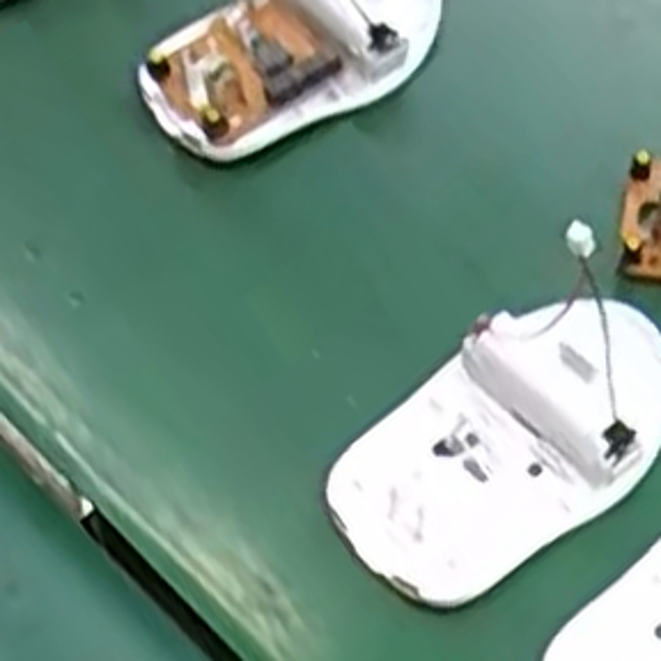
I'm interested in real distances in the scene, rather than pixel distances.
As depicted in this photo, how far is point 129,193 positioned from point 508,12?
0.454 ft

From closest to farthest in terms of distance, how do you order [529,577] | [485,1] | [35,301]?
[529,577]
[35,301]
[485,1]

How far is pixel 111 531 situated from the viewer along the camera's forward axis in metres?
0.402

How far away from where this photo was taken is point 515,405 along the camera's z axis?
0.403m

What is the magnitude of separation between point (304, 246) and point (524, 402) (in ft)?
0.371

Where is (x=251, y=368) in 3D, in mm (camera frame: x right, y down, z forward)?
(-26, 13, 499)

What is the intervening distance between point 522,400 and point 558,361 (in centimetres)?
1.5

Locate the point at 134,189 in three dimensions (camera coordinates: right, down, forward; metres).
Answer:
(-0.059, -0.042, 0.470)

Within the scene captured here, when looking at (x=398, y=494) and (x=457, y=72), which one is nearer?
(x=398, y=494)

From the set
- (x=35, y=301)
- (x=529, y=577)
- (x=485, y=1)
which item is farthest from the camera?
(x=485, y=1)

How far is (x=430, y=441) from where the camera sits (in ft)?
1.313

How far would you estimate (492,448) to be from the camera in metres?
0.400

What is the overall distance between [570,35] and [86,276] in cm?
17.6

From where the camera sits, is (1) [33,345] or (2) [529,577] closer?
(2) [529,577]

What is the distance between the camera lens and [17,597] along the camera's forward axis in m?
0.387

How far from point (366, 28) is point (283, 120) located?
38 millimetres

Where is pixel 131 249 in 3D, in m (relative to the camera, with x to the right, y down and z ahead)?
(-0.060, -0.024, 0.465)

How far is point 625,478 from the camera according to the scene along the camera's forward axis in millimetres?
391

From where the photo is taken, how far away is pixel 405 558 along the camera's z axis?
1.246ft

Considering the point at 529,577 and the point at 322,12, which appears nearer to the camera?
the point at 529,577

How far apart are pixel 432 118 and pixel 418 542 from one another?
16.1 cm

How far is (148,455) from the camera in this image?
0.499m

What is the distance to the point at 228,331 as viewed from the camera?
491 mm
